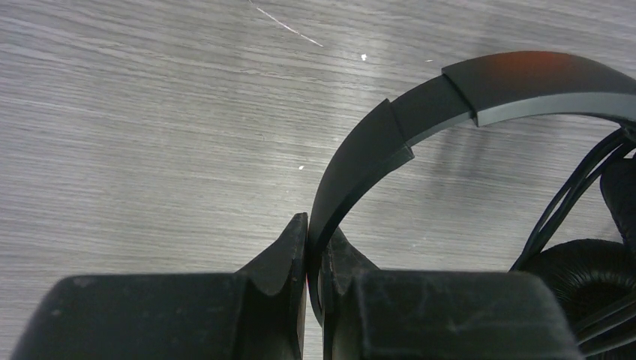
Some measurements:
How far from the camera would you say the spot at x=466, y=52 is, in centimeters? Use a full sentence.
The estimated depth of the spot at x=466, y=52 from the camera is 17.6 cm.
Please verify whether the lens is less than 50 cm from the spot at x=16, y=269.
yes
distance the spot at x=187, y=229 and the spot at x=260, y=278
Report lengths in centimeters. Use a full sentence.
The actual distance between the spot at x=187, y=229 and the spot at x=260, y=278 is close to 15.5 cm.
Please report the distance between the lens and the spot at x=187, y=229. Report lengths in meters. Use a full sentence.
The spot at x=187, y=229 appears at a camera distance of 0.213 m.
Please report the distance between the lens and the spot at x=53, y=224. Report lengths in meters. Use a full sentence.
The distance from the camera to the spot at x=53, y=224 is 0.203 m.
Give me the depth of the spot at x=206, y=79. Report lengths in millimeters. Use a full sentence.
The z-distance from the camera to the spot at x=206, y=79 is 170 mm.
